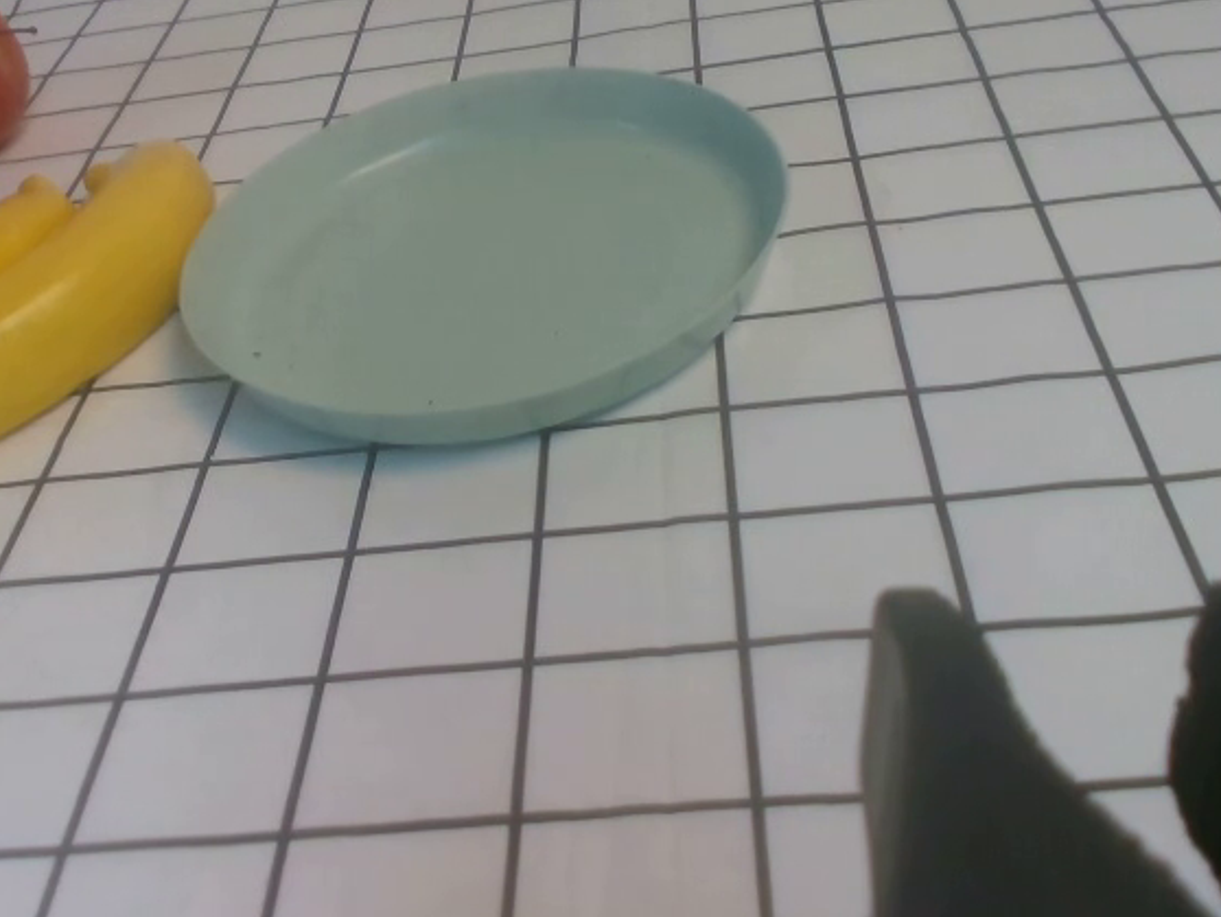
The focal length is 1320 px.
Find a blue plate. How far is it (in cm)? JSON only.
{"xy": [486, 250], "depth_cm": 43.9}
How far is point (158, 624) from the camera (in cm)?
33.7
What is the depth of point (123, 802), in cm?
29.6
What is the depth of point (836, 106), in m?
0.48
